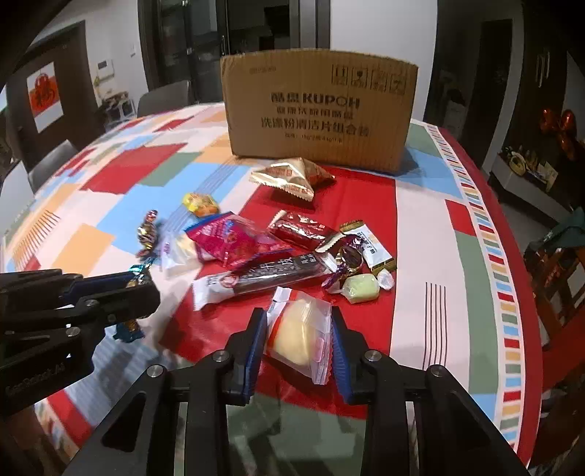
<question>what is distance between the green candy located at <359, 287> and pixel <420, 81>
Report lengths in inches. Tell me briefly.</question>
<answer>Looks like 54.5 inches.</answer>
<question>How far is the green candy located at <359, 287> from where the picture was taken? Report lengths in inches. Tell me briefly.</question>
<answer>Depth: 6.0 inches.</answer>
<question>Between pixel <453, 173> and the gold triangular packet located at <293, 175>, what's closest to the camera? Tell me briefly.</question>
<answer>The gold triangular packet located at <293, 175> is closer to the camera.</answer>
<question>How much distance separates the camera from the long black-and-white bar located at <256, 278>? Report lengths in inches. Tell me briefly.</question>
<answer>It's roughly 6.1 inches from the lens.</answer>
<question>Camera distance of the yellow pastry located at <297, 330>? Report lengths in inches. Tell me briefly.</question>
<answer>The yellow pastry located at <297, 330> sits about 4.2 inches away.</answer>
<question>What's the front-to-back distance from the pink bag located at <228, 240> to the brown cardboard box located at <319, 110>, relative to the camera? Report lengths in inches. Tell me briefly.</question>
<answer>Around 2.4 inches deeper.</answer>
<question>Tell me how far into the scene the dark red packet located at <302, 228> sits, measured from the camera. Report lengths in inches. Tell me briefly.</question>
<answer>7.2 inches, roughly.</answer>
